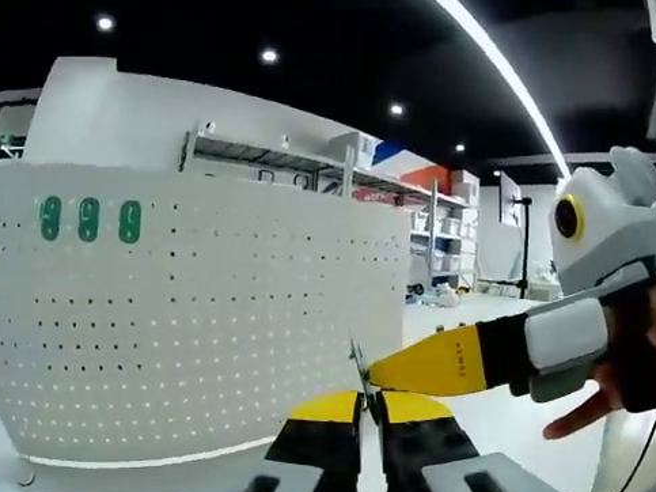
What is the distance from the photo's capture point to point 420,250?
13.127 feet

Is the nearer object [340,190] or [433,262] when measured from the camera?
[340,190]

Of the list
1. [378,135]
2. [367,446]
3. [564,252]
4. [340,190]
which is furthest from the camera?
[378,135]

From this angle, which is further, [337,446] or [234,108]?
[234,108]

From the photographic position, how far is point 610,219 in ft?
0.274

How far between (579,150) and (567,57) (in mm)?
2561

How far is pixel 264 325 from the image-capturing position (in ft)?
1.172

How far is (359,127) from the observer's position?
3.599 meters

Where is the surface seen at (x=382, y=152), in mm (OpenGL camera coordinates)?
(748, 1331, -3894)

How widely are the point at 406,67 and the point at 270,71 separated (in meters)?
1.450

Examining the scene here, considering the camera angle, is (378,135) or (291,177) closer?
(291,177)

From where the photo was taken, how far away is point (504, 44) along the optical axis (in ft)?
5.844

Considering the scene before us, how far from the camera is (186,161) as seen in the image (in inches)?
73.11

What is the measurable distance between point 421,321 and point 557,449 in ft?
2.771

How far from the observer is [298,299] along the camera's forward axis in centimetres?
38.6

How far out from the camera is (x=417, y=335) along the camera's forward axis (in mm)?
918

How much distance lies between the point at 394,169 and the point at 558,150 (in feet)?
8.332

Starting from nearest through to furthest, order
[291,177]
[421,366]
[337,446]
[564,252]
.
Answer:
[337,446] → [421,366] → [564,252] → [291,177]

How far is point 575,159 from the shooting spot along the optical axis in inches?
130.43

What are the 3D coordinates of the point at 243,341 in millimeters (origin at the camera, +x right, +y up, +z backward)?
(-110, -120, -341)

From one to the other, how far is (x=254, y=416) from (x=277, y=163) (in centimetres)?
270.7

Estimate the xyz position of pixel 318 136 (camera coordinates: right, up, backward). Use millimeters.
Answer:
(-137, 1302, -3264)

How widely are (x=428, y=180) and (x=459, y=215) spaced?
2.875 feet
